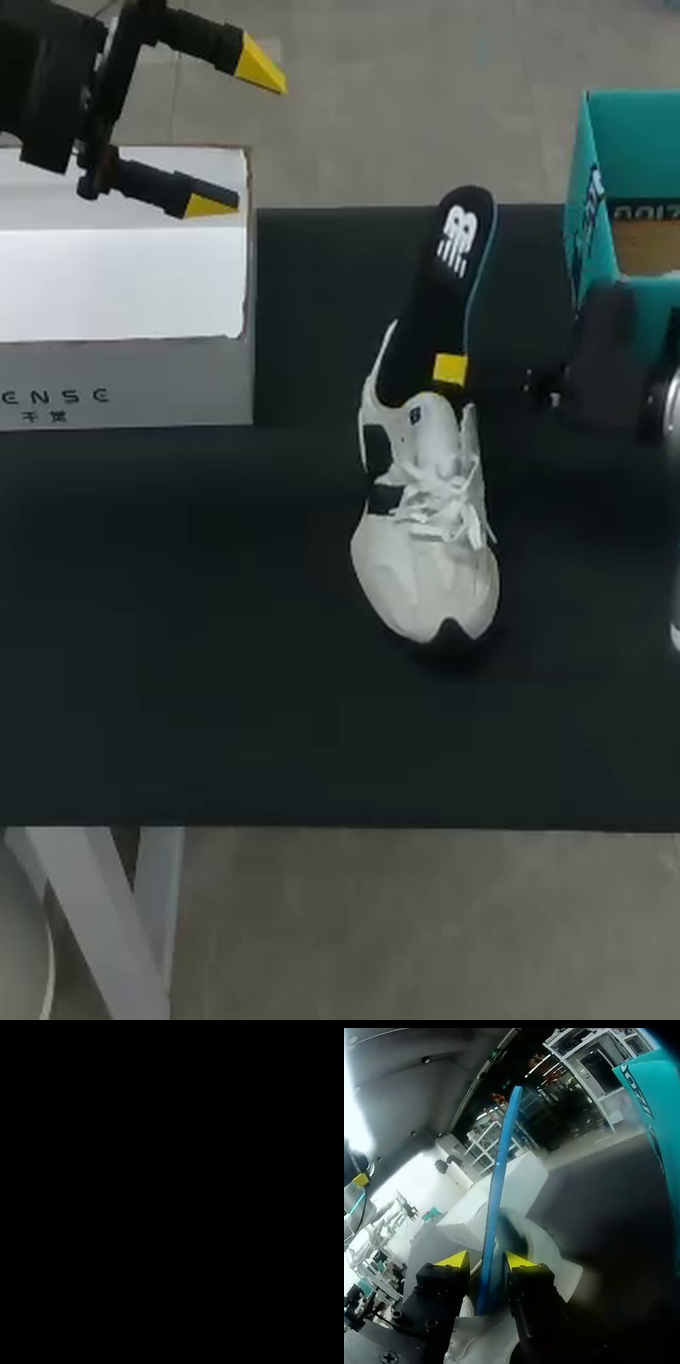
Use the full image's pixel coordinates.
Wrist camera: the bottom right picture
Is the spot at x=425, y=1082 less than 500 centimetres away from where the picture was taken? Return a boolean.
true
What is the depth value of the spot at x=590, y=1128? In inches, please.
The depth is 109.8 inches.
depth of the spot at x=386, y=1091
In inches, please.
Somewhere near 60.3 inches.
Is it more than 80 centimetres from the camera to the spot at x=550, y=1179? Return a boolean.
false
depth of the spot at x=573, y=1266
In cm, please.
I'd estimate 16.0 centimetres.
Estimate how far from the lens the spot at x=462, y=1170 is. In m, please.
4.932 metres.
